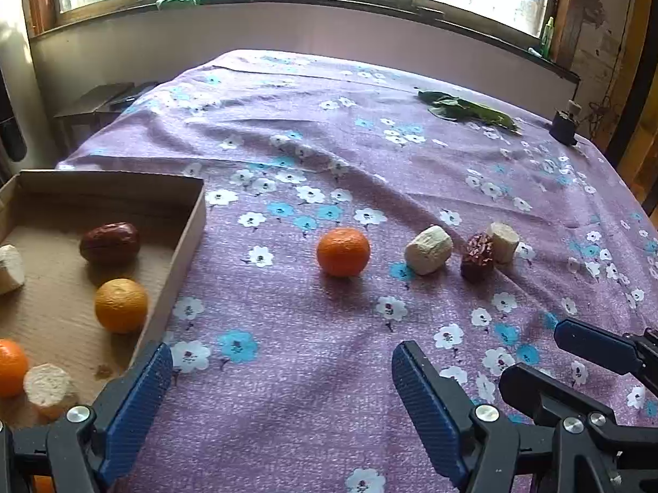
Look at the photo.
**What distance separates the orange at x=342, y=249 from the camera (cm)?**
21.5

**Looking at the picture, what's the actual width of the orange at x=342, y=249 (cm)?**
3.6

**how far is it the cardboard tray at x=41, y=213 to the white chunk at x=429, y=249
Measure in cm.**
33.5

